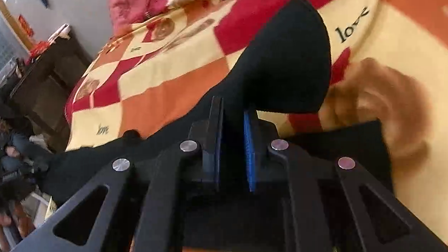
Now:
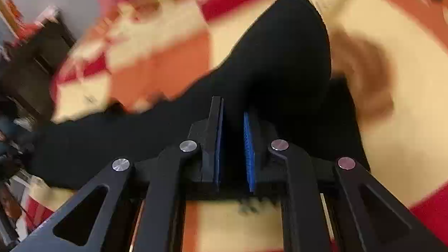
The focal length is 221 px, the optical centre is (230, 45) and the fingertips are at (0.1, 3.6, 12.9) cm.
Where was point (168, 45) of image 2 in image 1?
[182, 73]
